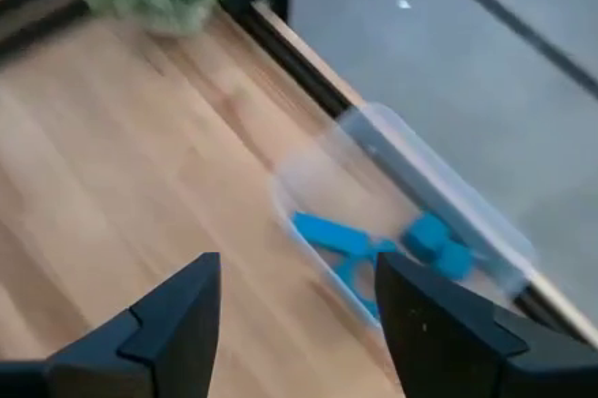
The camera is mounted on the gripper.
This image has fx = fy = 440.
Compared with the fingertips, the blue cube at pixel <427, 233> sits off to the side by 143 mm to the right.
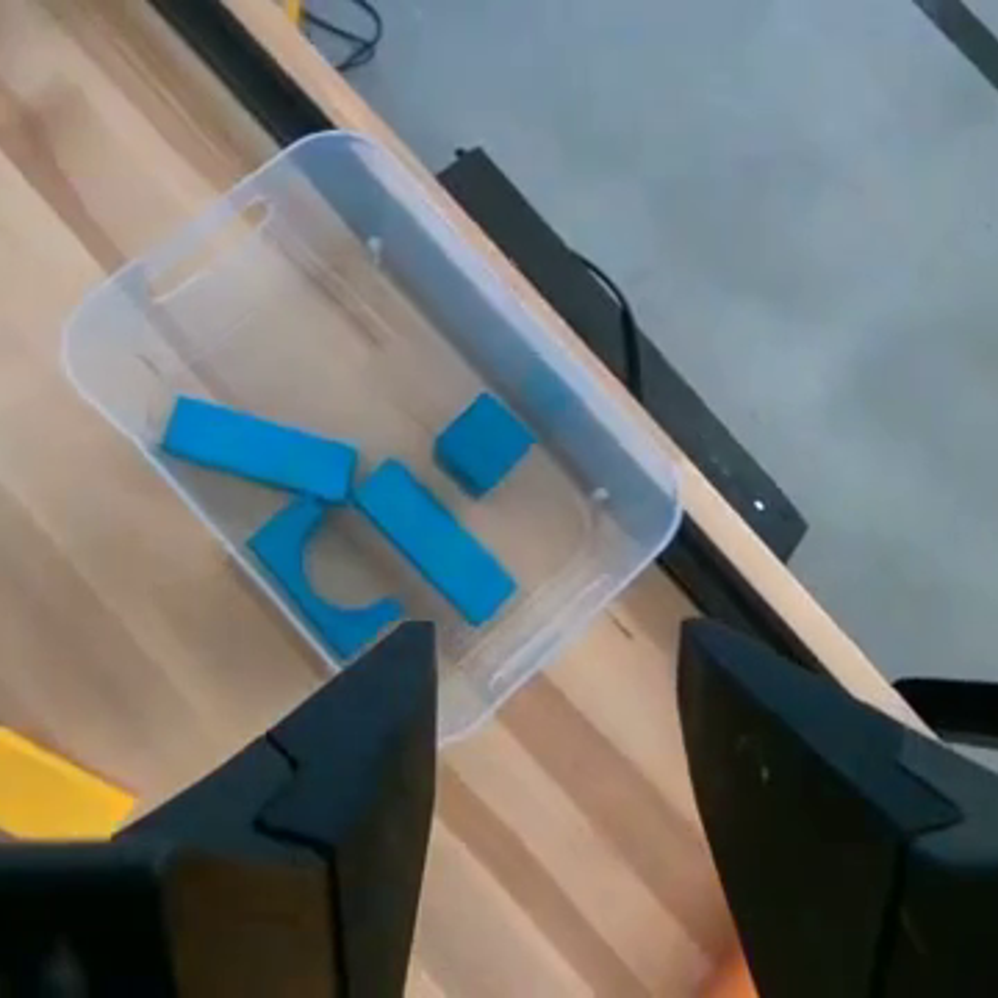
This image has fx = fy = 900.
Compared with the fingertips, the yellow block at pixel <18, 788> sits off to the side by 185 mm to the left.
